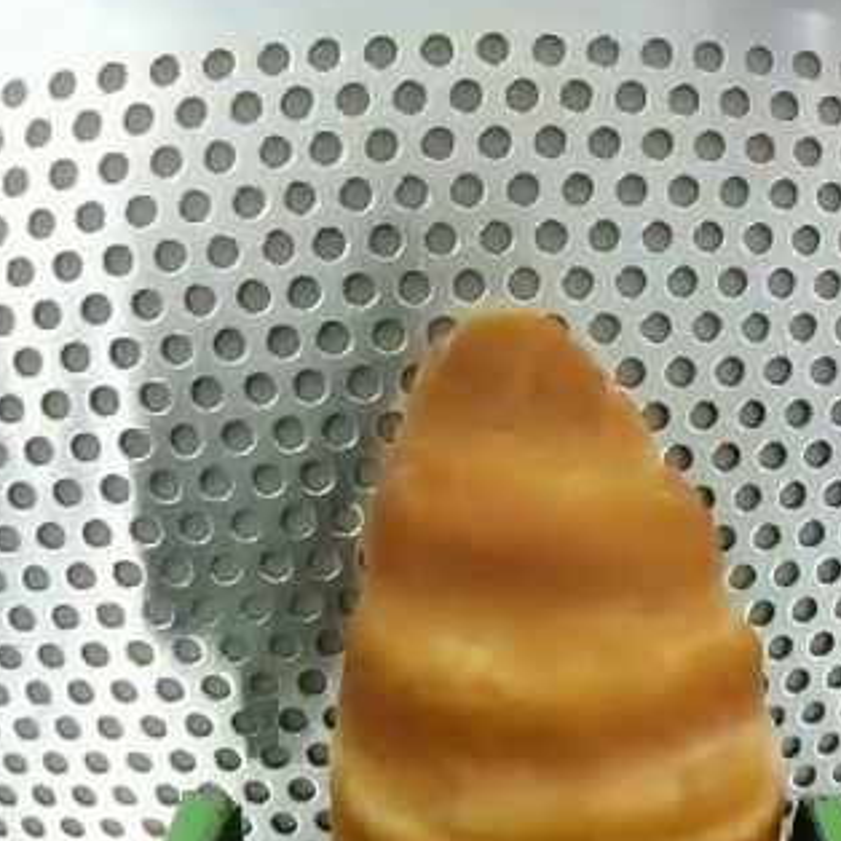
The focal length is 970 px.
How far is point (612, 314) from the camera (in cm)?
14.6
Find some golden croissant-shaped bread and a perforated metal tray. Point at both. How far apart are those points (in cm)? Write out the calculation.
Golden croissant-shaped bread: at (558, 810), depth ≈ 11.8 cm
Perforated metal tray: at (81, 212), depth ≈ 13.0 cm
Difference in the image plane ≈ 10.8 cm
Depth difference = 13.0 - 11.8 = 1.2 cm
Straight-line distance = sqrt(difference in the image plane^2 + depth difference^2) = sqrt(10.8^2 + 1.2^2) = 10.9 cm
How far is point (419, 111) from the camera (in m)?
0.131
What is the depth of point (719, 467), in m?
0.156
